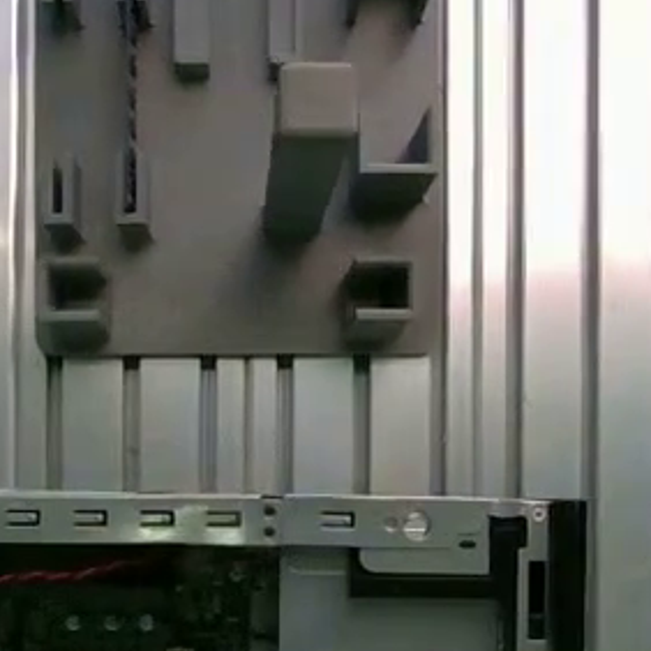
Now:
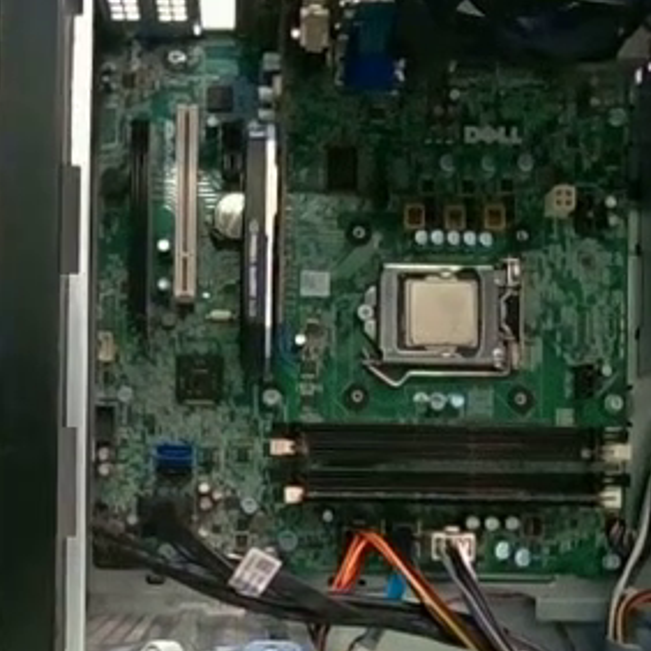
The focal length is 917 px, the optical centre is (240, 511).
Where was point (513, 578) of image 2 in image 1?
out of view
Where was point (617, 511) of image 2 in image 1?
out of view
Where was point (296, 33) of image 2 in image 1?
out of view
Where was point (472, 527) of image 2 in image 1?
out of view
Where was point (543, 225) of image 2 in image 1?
out of view
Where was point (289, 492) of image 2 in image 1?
out of view
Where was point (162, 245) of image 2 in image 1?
out of view
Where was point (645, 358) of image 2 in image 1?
out of view
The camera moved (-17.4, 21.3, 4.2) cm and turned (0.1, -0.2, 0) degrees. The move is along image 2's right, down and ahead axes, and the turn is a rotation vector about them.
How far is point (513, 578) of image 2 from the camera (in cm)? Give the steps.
Same point in image 1: out of view, so can't triangulate
Depth by eye ≈ 42.5 cm
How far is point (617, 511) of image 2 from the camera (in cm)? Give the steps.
Same point in image 1: out of view, so can't triangulate
Depth by eye ≈ 41.8 cm
